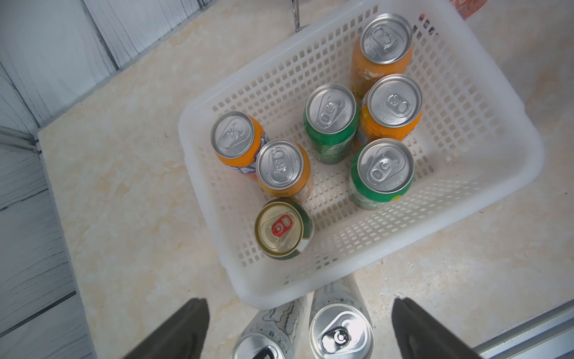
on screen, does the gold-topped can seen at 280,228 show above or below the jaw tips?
In the frame, the gold-topped can seen at 280,228 is above the jaw tips.

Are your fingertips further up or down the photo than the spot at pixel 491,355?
In the photo, the fingertips appear further up.

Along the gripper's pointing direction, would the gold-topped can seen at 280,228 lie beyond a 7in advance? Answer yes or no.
no

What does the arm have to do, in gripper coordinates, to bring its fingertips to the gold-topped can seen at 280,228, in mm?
You'd move 12mm to the left, 44mm down and 108mm forward.

